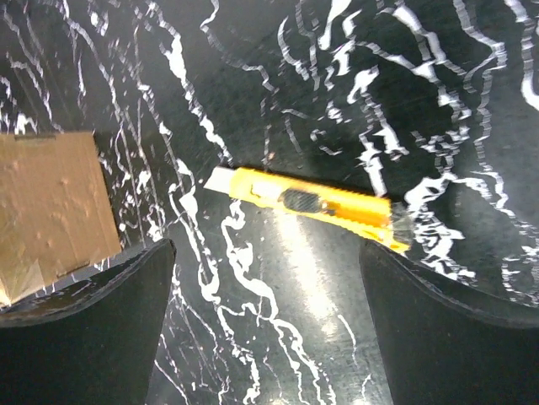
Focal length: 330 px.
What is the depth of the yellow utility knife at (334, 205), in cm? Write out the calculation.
True size ≈ 14.2 cm
Edges: (216, 167), (413, 232)
Apparent size = sqrt((413 - 216)^2 + (232 - 167)^2) = 207 px
Depth = focal length * true size / apparent size = 330 * 14.2 / 207 = 22.6 cm
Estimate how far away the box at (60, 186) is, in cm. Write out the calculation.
True size ≈ 11.2 cm
Edges: (60, 133), (60, 277)
Apparent size = 277 - 133 = 144 px
Depth = focal length * true size / apparent size = 330 * 11.2 / 144 = 25.7 cm
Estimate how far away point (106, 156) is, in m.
0.289
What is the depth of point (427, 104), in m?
0.192
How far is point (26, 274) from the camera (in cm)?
22.7
